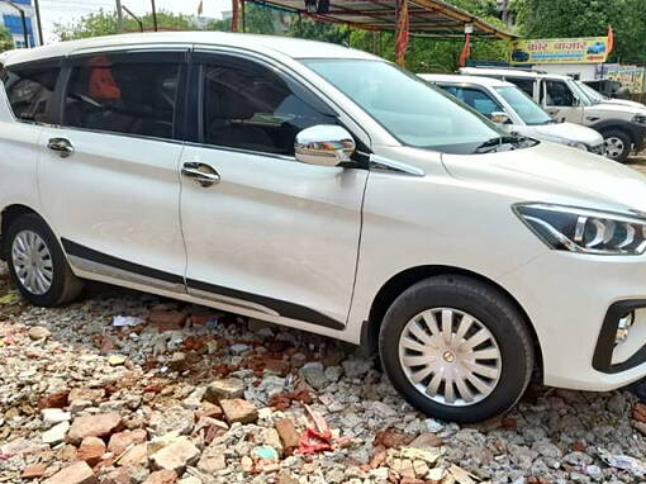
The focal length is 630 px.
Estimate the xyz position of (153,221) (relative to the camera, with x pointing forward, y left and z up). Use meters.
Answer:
(3.76, 1.00, 0.12)

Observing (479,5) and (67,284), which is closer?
(67,284)

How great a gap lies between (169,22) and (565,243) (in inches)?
2085

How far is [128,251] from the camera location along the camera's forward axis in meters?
3.95

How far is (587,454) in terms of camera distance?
288cm

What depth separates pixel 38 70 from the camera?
174 inches

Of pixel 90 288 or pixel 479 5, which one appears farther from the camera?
pixel 479 5

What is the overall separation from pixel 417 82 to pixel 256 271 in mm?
1611

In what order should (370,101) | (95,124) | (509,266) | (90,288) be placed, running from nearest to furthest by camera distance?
(509,266) < (370,101) < (95,124) < (90,288)

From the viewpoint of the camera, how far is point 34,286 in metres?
4.56

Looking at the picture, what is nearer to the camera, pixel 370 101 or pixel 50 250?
pixel 370 101

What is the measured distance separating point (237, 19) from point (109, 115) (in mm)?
7167

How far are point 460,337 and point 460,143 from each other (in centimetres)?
105

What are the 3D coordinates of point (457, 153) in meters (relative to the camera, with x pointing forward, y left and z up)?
(3.13, -0.67, 0.44)

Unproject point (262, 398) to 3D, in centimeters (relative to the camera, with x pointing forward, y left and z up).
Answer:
(334, 32, -83)

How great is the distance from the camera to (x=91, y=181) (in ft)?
13.1

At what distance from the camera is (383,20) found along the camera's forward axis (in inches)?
769

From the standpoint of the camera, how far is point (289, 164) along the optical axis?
3266 millimetres

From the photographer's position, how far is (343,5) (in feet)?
53.7

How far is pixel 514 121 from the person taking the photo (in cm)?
928

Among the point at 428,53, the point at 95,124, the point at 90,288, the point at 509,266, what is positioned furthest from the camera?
the point at 428,53

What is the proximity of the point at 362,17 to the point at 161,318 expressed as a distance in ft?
53.0

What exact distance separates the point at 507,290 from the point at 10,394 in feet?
8.65
